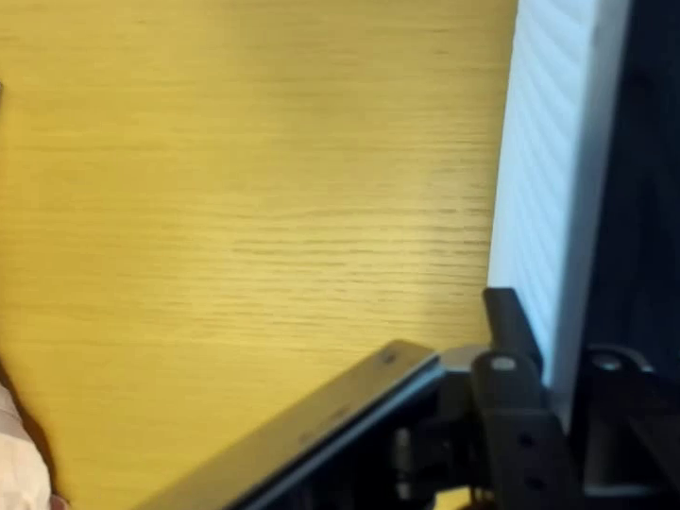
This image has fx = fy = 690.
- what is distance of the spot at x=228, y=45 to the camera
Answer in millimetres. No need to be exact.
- Depth: 290 millimeters.
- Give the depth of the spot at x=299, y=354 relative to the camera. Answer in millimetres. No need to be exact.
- It's about 360 millimeters away.
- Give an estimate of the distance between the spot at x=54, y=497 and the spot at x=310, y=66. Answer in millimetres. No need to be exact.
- It's about 328 millimeters.
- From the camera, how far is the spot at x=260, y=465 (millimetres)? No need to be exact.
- Somewhere near 98 millimeters.
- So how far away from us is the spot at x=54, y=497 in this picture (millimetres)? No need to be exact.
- The depth is 451 millimeters.
